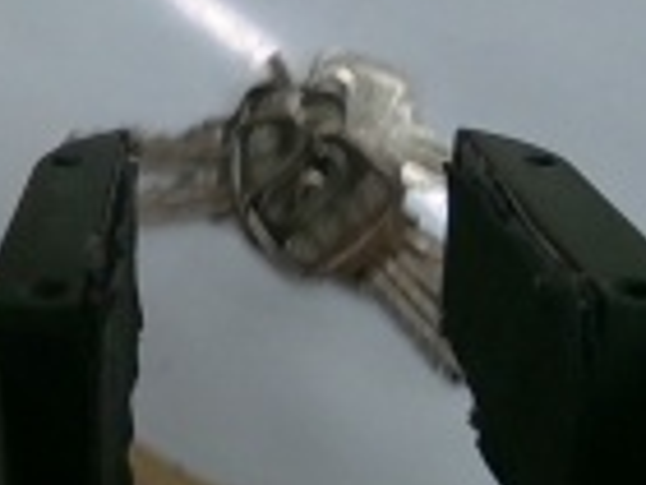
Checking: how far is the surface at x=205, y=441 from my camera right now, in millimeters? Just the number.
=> 176
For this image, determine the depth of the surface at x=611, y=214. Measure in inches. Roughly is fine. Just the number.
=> 4
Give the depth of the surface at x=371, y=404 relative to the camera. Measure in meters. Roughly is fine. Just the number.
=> 0.18
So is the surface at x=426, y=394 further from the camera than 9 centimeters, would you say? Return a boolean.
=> True
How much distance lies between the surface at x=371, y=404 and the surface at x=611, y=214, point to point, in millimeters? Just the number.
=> 96
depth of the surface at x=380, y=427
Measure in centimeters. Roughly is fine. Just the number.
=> 18
